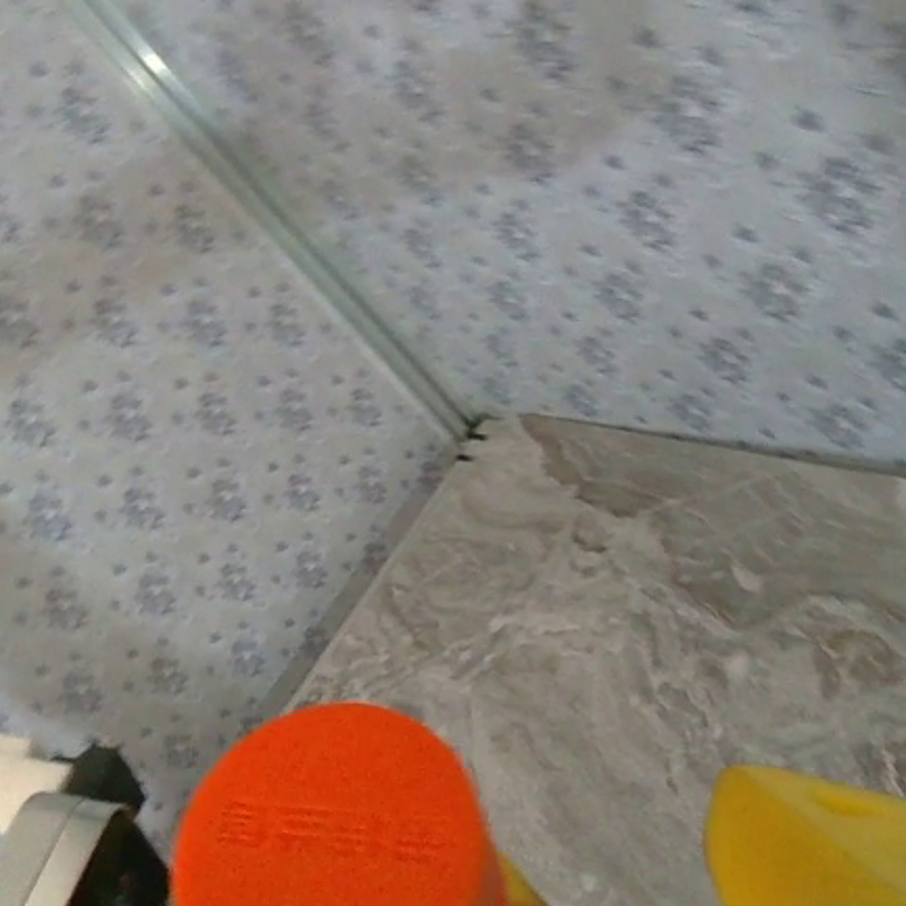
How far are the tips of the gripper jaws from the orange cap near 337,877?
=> Estimated at 1.3 in.
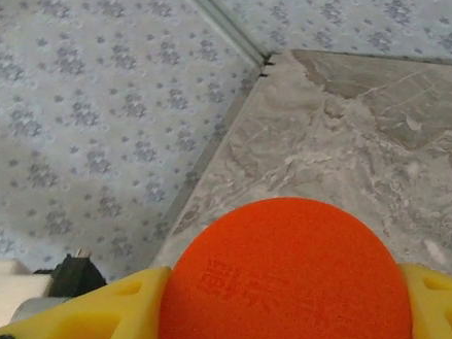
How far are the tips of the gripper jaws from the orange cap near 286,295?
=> Estimated at 0.5 in.
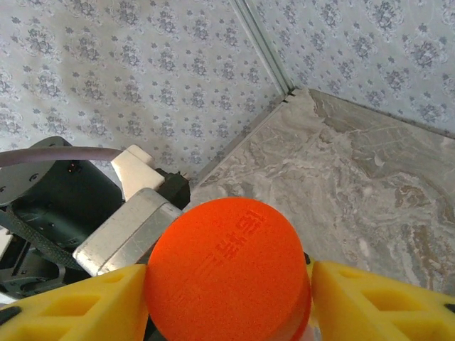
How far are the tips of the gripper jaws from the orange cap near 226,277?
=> Estimated at 0.5 in.
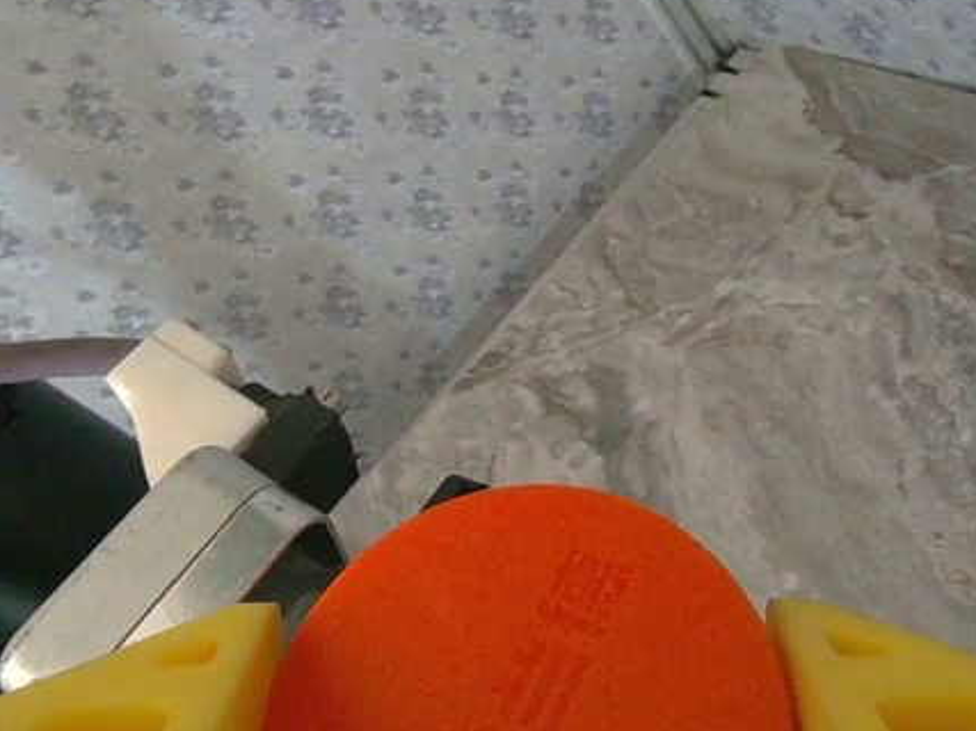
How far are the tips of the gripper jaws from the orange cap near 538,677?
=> Estimated at 0.5 in.
